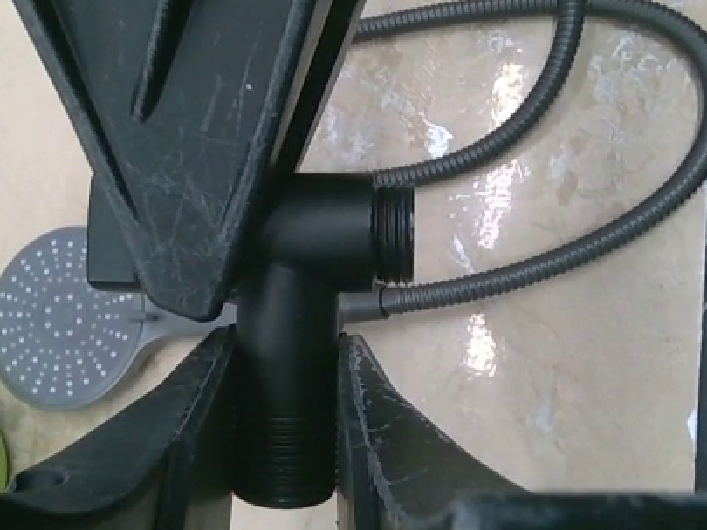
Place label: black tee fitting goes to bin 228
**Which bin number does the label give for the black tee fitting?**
Bin 228

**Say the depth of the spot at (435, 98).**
Looks like 40.0 centimetres.

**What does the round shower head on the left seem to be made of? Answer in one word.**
Plastic

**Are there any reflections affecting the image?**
Yes, bright patches of light glare off the glossy beige surface on the right.

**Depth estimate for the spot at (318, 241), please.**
Maybe 12.1 centimetres.

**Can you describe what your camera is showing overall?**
Your dark, scuffed gripper parts surround a black T-shaped fitting with threaded ends. Behind it, a grey hand shower with a round, dotted face and a long ribbed hose rests on a glossy beige surface. A sliver of something green shows at the left edge.

